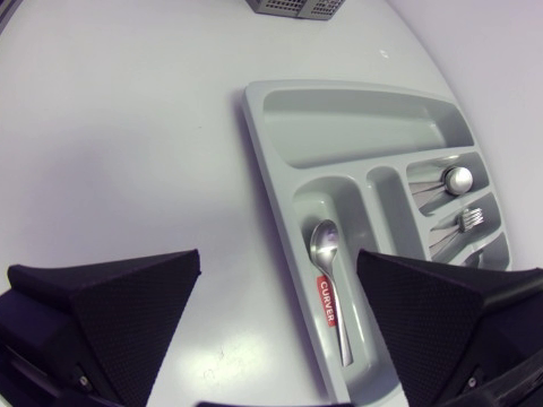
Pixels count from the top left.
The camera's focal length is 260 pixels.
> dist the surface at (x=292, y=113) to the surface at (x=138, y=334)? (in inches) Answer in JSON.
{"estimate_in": 8.5}
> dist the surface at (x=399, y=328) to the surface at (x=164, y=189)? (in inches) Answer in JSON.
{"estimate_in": 6.6}
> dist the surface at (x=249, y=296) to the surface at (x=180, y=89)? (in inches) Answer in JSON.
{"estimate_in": 7.1}
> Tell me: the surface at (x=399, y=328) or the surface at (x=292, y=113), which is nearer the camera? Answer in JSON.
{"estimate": "surface at (x=399, y=328)"}
